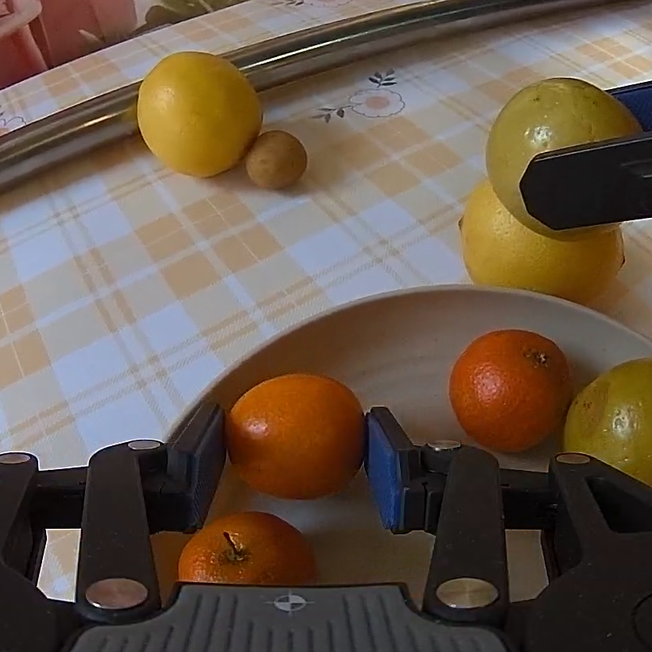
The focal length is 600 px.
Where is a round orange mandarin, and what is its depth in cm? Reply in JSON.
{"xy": [293, 434], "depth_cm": 13.7}
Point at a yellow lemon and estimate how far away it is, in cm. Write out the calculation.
Location: (196, 112)
Edge pixels: (155, 156), (240, 71)
Apparent span = √((240 − 155)² + (156 − 71)²) = 120 px
Actual span ≈ 5.4 cm
Depth = focal length × actual span ÷ apparent span = 600 × 5.4 ÷ 120 = 27.0 cm
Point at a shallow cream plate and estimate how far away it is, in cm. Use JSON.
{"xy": [382, 325], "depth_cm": 19.3}
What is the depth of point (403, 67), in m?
0.35
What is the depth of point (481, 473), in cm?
9.2
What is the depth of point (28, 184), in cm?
29.0
